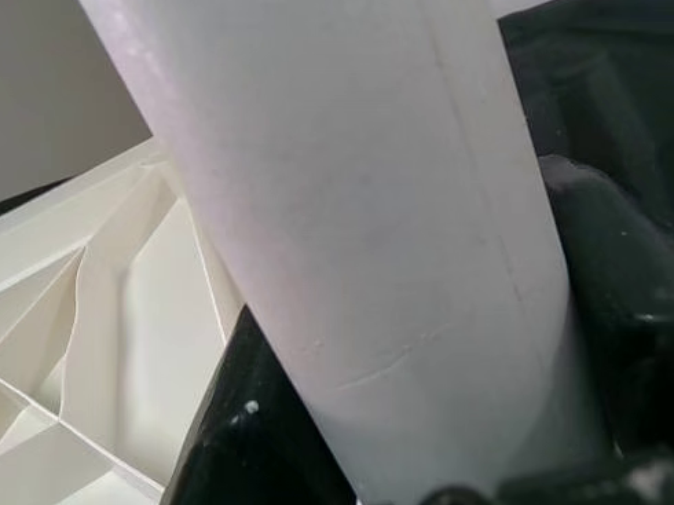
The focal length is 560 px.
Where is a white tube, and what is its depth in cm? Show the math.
Location: (288, 11)
Endpoints: (197, 213), (501, 45)
Apparent span = sqrt((501 - 197)**2 + (213 - 45)**2) = 347 px
Physical span ~ 3.8 cm
Depth = focal length * physical span / apparent span = 560 * 3.8 / 347 = 6.1 cm
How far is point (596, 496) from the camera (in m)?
0.055
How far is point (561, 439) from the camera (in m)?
0.063
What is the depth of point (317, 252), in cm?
5.5
